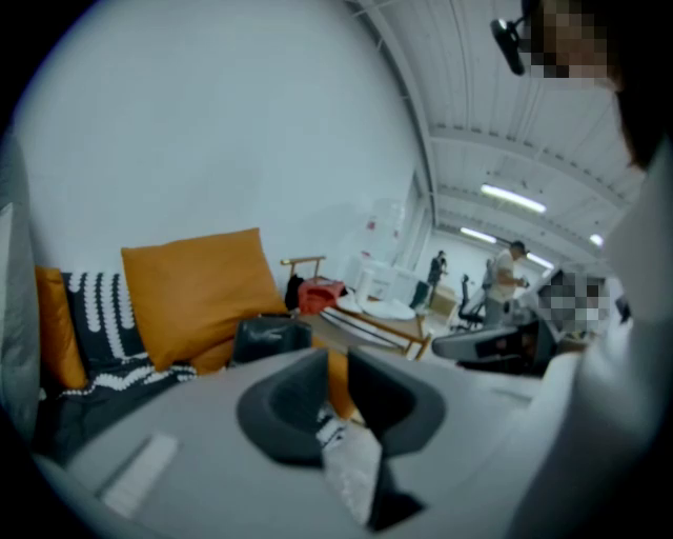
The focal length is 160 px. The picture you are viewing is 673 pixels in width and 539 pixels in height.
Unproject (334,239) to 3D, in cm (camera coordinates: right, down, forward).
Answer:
(-2.7, -22.3, 112.7)

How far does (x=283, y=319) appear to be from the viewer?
49.6cm

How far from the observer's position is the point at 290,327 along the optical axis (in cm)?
47.7

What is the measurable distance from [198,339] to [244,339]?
15.2 cm

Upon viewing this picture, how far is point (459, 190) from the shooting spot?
2.981 meters

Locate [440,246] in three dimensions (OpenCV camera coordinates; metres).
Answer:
(3.632, -0.843, 5.090)

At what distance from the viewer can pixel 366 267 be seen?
109.2 cm

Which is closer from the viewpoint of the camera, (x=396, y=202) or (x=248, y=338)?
(x=248, y=338)

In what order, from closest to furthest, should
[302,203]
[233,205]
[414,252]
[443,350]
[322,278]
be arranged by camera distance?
[443,350] → [233,205] → [302,203] → [322,278] → [414,252]

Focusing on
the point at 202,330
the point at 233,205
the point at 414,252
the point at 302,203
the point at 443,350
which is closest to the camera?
the point at 443,350

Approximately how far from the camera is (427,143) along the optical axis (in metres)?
1.750

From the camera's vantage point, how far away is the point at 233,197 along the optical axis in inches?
20.60

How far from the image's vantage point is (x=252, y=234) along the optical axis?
2.025 feet

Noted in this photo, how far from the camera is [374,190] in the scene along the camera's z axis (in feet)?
4.434

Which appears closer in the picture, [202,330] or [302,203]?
[202,330]

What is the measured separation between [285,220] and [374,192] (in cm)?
96.9

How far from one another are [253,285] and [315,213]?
1.855 ft

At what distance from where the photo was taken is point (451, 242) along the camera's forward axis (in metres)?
4.878

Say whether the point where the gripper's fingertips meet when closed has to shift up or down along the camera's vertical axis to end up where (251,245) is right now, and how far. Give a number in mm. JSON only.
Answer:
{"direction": "up", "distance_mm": 152}

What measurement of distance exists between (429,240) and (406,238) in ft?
8.638

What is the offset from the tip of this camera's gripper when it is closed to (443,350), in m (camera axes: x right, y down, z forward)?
(0.115, 0.040, 0.045)

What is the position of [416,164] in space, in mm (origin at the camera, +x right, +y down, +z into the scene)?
(1269, -1716, 2141)

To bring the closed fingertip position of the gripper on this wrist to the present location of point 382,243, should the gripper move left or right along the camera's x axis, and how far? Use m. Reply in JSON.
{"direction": "right", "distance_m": 0.301}

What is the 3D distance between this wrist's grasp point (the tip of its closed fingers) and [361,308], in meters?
0.574

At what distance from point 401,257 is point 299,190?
3.202 meters

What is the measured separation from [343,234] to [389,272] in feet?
1.464

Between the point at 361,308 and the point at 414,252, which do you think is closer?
the point at 361,308
